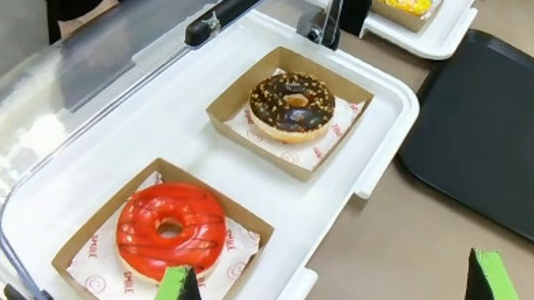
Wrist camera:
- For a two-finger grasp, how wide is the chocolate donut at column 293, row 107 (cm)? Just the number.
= 9.1
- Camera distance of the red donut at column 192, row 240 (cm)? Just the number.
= 38.6
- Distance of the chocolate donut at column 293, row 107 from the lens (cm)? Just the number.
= 52.5
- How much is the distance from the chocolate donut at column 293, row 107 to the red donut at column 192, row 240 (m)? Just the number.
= 0.197
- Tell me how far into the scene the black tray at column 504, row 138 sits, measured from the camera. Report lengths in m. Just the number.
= 0.599
